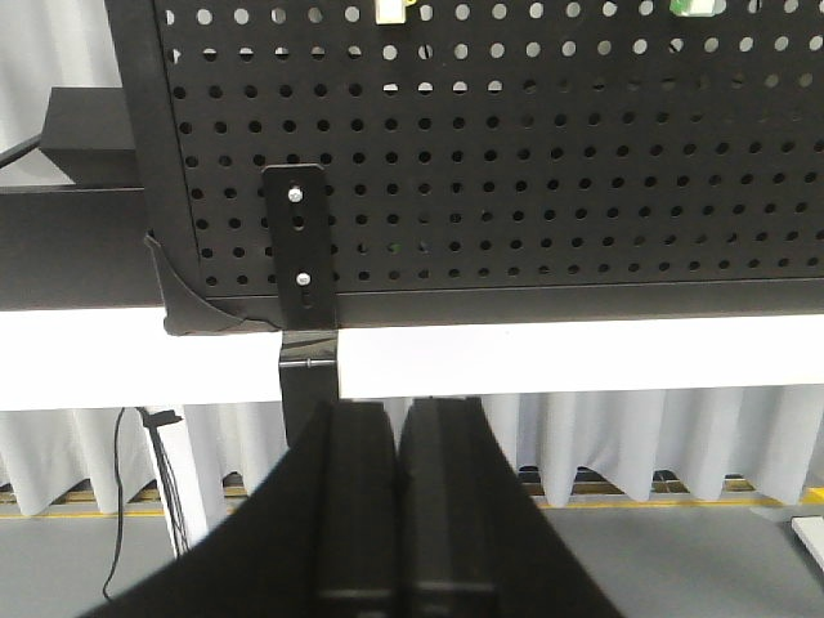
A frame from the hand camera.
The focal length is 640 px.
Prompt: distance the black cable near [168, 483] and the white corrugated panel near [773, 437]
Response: 1151 mm

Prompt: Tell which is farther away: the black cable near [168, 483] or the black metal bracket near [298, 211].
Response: The black cable

